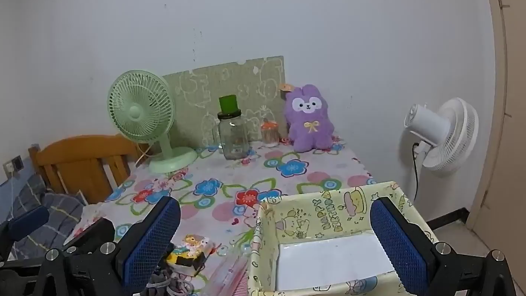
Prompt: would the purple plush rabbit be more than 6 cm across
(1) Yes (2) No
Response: 1

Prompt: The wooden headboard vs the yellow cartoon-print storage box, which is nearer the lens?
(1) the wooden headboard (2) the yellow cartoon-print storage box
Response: 2

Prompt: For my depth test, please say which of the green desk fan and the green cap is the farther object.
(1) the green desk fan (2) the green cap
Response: 2

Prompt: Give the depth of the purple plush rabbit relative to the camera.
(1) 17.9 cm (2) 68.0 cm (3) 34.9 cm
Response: 2

